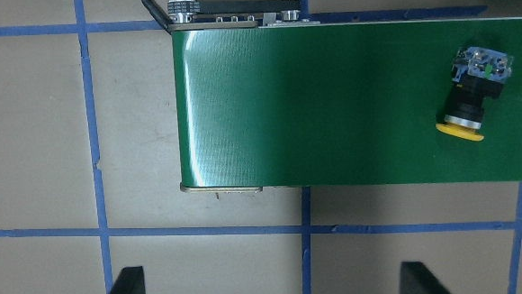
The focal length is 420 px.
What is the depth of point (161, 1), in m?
0.439
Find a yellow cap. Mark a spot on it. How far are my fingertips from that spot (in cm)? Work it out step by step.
Where the fingertips would meet: at (268, 273), depth: about 16.0 cm
Yellow cap: at (464, 133), depth: about 36.6 cm
Ahead = object depth - fingertip depth = 36.6 - 16.0 = 20.6 cm
Right of the fingertips: about 18.8 cm
Down from the fingertips: about -4.9 cm
Straight-line distance = sqrt(ahead^2 + right^2 + down^2) = sqrt(20.6^2 + 18.8^2 + (-4.9)^2) = 28.3 cm
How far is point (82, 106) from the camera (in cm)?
46.8
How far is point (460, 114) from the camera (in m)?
0.365
